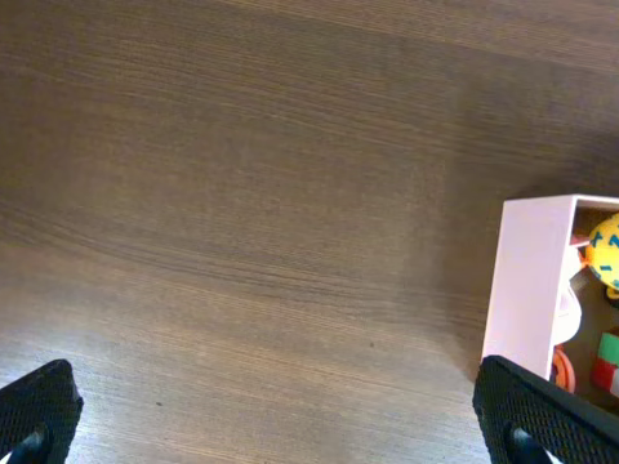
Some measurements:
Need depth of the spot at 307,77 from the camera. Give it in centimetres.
Around 40.8 centimetres.
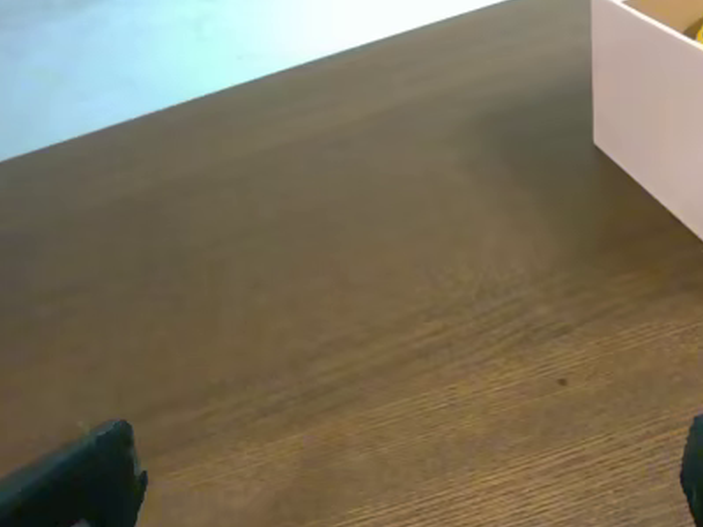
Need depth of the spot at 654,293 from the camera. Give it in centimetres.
Around 27.3 centimetres.
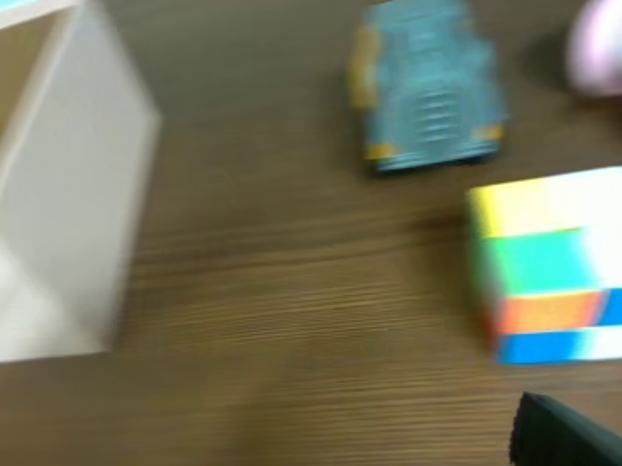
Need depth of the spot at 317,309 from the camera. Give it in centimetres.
Around 25.7 centimetres.
